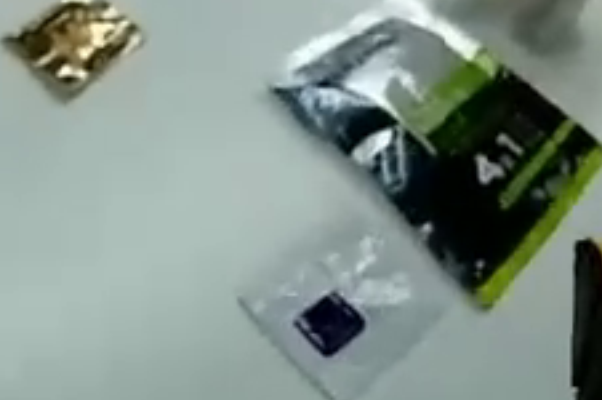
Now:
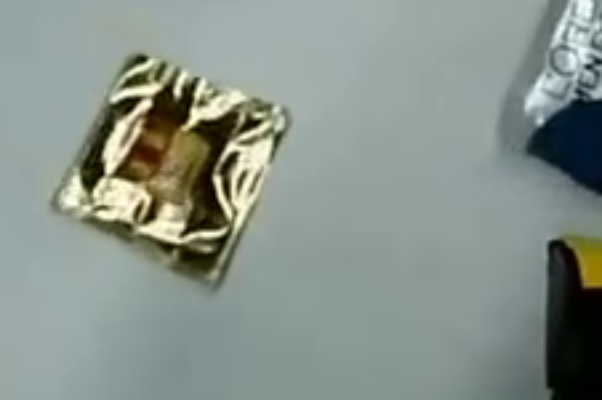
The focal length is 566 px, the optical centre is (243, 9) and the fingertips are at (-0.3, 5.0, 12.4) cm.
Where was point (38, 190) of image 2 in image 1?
out of view
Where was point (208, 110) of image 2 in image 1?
[106, 21]
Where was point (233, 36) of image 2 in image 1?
out of view
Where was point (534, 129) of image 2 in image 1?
[287, 88]
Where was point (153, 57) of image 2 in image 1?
out of view
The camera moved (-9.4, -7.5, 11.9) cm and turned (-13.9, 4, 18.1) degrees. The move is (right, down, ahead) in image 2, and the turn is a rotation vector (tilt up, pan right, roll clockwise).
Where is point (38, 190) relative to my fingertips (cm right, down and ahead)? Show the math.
Same point in image 1: out of view, so can't triangulate
Depth by eye ≈ 18.0 cm
Right of the camera ≈ -7.1 cm
Down from the camera ≈ 6.3 cm
Offset = (right, down, depth) − fingertips = (-7.1, 6.3, 18.0) − (-0.3, 5.0, 12.4) = (-6.8, 1.3, 5.6) cm
Would closing now pinch that exact spot? no
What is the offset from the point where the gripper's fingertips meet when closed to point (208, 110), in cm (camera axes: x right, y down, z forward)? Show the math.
Same point in image 1: (106, 21)
Lens distortion: small
With the camera's turn undone = (106, 21) rotated by (13.9, -4, -18.1) degrees = (50, -67)
Parallax in y = -67 − 110 = -177 px
Pixels from centre = -67 − 9 = -76 px
Depth = (focal length × move down − pixels from centre × move ahead) ÷ parallax = (566 × (-7.5) − (-76) × 11.9) ÷ (-177) = (-4245 − (-904.4)) ÷ (-177) = -3340.6 ÷ (-177) = 18.9 cm
Right of the camera = (x − centre x) × depth ÷ focal length = (208 − 243) × 18.9 ÷ 566 = -1.2 cm
Down from the camera = (y − centre y) × depth ÷ focal length = (110 − 9) × 18.9 ÷ 566 = 3.4 cm
Offset = (right, down, depth) − fingertips = (-1.2, 3.4, 18.9) − (-0.3, 5.0, 12.4) = (-0.9, -1.6, 6.5) cm
Would closing now pinch that exact spot? no
